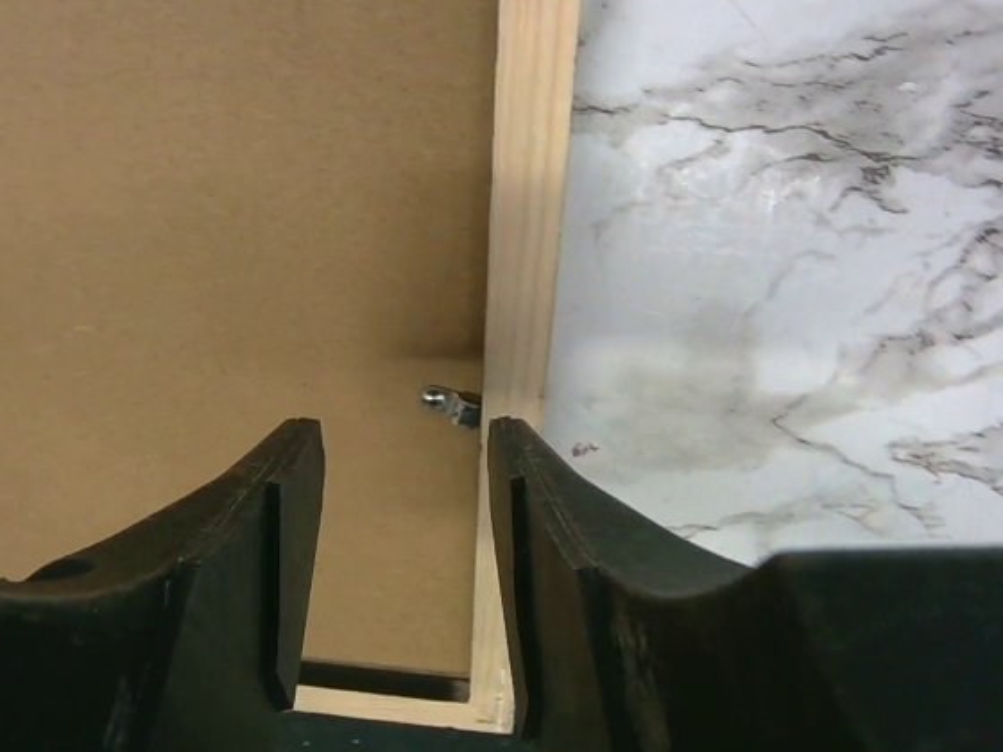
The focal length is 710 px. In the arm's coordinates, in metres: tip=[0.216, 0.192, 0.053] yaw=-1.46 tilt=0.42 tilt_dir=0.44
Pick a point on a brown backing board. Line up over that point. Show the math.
Brown backing board: at (172, 151)
Going straight down, the gripper lands at: (432, 352)
Error right in the image ≈ -0.063 m
Error up in the image ≈ 0.050 m
Image right, in the arm's axes = (cos(yaw), sin(yaw)) = (cos(-1.46), sin(-1.46)) = (0.111, -0.994)
Image up, in the arm's axes = (-sin(yaw), cos(yaw)) = (0.994, 0.111)
Move = error right · image right + error up · image up = -0.063 · (0.111, -0.994) + 0.050 · (0.994, 0.111) = (0.043, 0.068) m
Goal = tip + move = (0.216, 0.192) + (0.043, 0.068) = (0.259, 0.260) m
Length of the move = √(0.043² + 0.068²) = 0.080 m
Lined up to begin with (within 0.02 m)? 0.080 ≥ 0.02, so no
